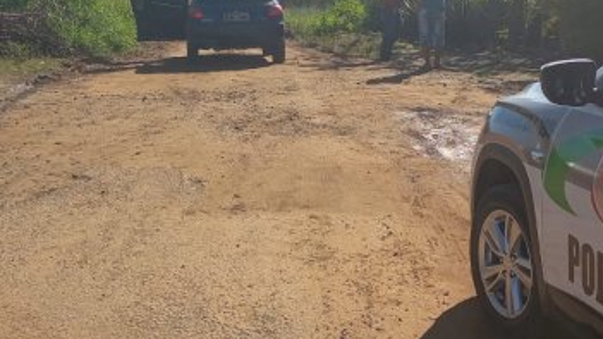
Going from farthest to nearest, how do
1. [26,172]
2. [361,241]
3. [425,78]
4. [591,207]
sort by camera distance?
[425,78], [26,172], [361,241], [591,207]

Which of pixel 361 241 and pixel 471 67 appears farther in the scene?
pixel 471 67

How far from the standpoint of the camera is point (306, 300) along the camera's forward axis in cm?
487

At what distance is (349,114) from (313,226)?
4.69 m

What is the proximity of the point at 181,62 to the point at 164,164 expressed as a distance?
9.25 m

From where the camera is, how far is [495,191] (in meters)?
4.42

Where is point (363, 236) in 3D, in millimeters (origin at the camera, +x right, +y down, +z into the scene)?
(379, 412, 6037)

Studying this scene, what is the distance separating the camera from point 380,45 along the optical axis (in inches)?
763

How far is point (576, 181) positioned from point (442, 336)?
1.21m

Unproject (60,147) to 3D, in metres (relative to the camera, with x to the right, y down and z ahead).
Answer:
(-2.20, -0.20, 8.66)

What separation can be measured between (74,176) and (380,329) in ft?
12.1

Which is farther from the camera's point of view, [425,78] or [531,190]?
[425,78]

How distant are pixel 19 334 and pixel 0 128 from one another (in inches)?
228

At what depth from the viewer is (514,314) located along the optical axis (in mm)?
4204

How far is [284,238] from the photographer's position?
19.5 ft

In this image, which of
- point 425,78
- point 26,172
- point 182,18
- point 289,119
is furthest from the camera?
point 182,18

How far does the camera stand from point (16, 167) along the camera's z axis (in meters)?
7.76

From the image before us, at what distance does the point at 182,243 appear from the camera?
575 centimetres

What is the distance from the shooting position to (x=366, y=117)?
10.6 meters

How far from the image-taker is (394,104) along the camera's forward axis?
38.1 ft

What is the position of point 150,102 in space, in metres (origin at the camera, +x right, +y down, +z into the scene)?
(-1.85, -0.82, 11.60)

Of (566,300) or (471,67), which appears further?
(471,67)

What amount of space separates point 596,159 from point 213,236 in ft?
9.67
